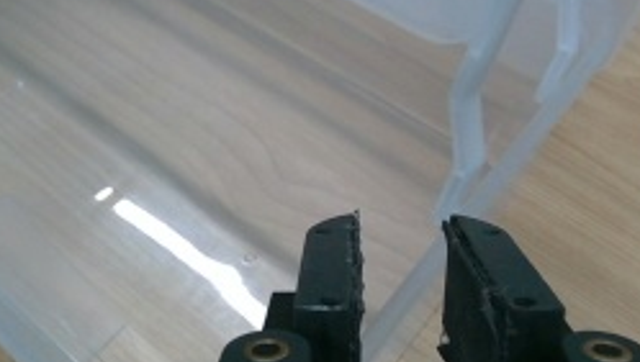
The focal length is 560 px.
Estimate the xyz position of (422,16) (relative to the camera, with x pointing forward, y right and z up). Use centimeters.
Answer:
(31.4, 5.7, 9.1)

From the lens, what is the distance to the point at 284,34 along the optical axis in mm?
318

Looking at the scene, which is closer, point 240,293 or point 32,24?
point 240,293

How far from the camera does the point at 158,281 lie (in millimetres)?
233

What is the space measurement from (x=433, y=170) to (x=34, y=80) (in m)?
0.210

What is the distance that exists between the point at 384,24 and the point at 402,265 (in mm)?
152

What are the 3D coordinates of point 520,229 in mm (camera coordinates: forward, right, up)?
(241, 89, -22)

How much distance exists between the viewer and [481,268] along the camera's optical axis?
8.6cm

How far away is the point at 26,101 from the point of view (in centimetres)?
29.4

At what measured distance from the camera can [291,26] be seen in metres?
0.321

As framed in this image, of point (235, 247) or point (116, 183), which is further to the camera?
point (116, 183)

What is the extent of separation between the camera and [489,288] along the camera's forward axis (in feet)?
0.260

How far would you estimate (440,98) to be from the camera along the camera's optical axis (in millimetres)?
287

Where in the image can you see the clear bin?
(415, 291)

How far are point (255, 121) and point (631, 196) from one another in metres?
0.181

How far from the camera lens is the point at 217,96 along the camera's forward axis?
0.292 metres

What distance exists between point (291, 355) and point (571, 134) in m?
0.243

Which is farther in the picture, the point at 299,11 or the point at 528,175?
the point at 299,11
